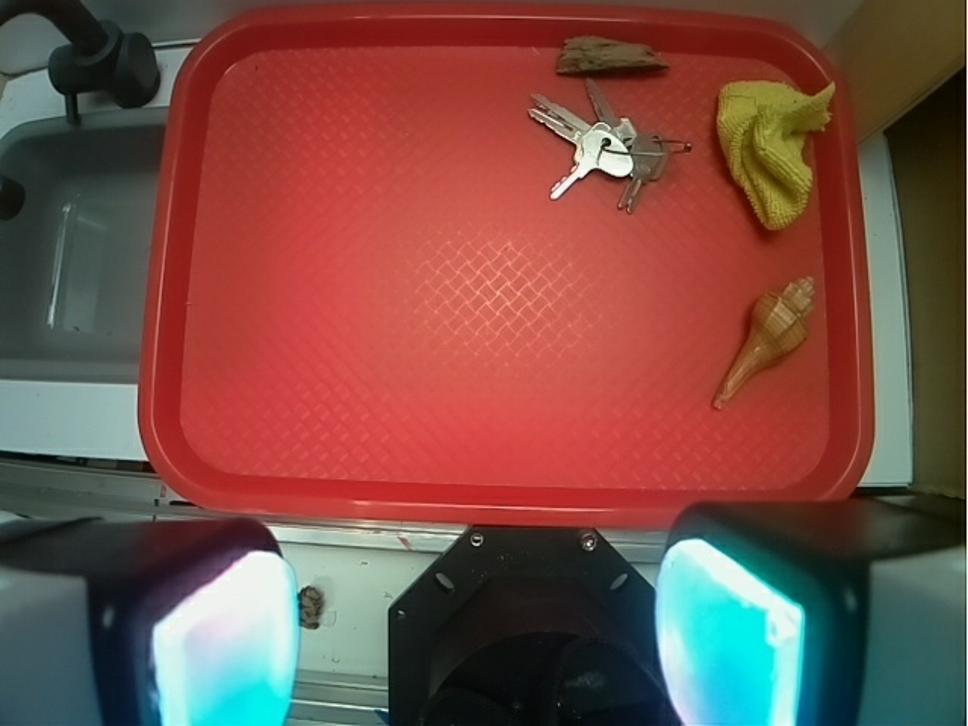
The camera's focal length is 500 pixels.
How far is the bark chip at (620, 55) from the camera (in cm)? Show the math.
True size ≈ 5.7 cm
Edges: (560, 55), (657, 55)
Size in pixels = 657 − 560 = 97 px
Depth = focal length × true size / size in pixels = 500 × 5.7 / 97 = 29.4 cm
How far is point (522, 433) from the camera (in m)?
0.28
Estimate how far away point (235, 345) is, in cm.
28.7
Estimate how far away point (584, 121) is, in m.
0.29
